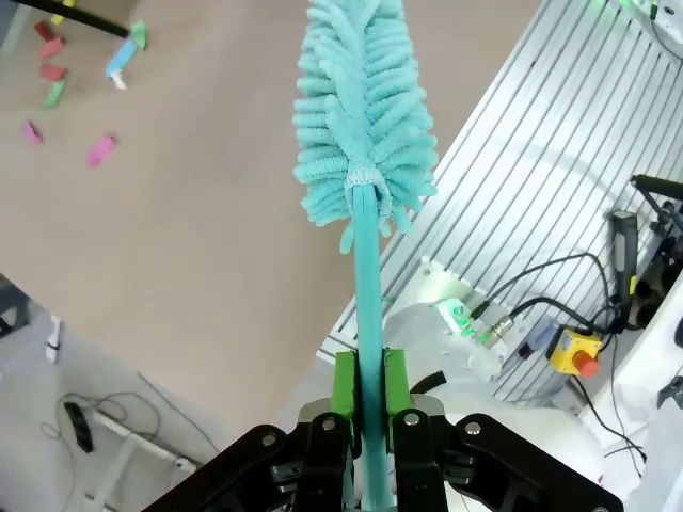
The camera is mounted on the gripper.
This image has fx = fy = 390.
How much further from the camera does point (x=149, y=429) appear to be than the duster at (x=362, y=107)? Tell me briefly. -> Point (x=149, y=429) is farther by 143.3 cm.
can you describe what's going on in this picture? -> a gripper with green pads is holding a fluffy teal duster by its handle over a brown tabletop. small colorful pieces are scattered on the table at the upper left. on the right there's a ribbed metal surface with cables and a yellow box with a red button.
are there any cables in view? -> yes, there are several
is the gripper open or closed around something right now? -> closed around a handle
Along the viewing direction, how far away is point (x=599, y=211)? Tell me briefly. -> Looks like 56.6 cm.
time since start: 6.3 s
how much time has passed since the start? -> 6.3 s
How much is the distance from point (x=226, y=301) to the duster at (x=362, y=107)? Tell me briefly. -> 34.9 cm or so.
